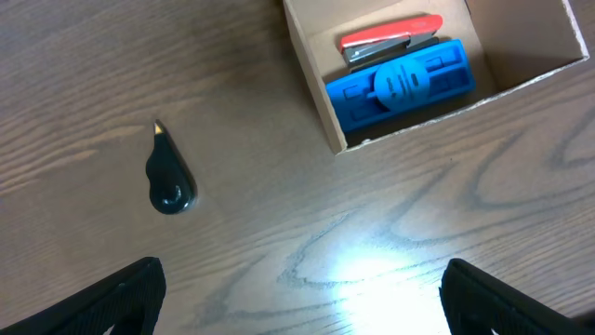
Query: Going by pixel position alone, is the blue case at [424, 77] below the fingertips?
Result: no
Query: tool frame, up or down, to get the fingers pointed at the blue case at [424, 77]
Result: up
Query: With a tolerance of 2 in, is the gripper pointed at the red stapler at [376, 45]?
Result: no
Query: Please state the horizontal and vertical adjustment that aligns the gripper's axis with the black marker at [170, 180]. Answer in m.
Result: left: 0.133 m and down: 0.075 m
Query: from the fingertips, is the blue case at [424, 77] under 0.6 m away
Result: yes
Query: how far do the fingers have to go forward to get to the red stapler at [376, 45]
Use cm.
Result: 25.6 cm
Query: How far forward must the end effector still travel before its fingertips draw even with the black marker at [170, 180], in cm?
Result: 20.2 cm
